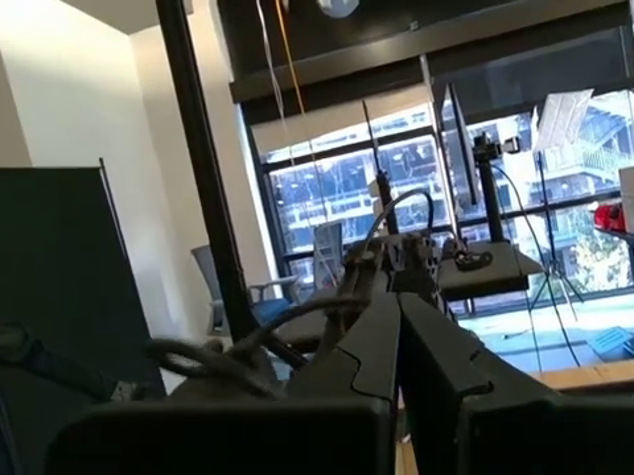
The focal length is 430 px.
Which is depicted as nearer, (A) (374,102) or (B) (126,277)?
(B) (126,277)

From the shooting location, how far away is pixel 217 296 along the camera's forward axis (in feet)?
11.666

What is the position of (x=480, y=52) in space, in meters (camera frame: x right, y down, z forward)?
(1.348, -1.534, 3.399)

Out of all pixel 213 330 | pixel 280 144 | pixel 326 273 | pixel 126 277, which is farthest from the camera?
pixel 280 144

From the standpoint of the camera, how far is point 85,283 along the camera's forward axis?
8.264ft

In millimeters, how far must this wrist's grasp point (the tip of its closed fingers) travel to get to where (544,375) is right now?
844

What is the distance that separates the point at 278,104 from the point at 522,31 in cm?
212.9

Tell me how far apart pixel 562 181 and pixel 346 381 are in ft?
12.716

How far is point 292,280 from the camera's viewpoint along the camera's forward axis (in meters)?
3.703

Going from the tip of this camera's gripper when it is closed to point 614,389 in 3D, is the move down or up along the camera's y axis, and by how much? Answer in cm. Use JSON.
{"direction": "down", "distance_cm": 23.8}

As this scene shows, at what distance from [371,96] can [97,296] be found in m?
2.581

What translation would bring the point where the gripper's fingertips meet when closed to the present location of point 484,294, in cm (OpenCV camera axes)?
(42.4, 13.4, 99.3)

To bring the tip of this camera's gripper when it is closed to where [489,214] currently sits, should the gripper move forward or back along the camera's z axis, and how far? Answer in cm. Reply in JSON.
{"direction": "forward", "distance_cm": 141.7}

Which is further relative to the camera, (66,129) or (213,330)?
(213,330)

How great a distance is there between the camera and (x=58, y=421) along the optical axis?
2.275m

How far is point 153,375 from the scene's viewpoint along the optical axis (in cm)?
287.0

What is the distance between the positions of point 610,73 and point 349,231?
2.500 metres

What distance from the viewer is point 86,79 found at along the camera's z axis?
3.222 meters

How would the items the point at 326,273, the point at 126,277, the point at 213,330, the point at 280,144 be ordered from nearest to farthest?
the point at 126,277, the point at 326,273, the point at 213,330, the point at 280,144

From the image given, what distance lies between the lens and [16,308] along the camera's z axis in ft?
7.104

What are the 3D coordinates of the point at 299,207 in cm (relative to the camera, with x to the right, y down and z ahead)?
(-15.0, -27.2, 396.0)

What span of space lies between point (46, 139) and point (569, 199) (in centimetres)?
381.8

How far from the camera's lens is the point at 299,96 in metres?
3.767

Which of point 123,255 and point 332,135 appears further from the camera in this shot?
point 332,135

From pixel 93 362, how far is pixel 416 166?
2.737 meters

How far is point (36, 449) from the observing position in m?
2.154

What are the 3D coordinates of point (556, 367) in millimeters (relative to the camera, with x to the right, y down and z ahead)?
(1523, 828, 2565)
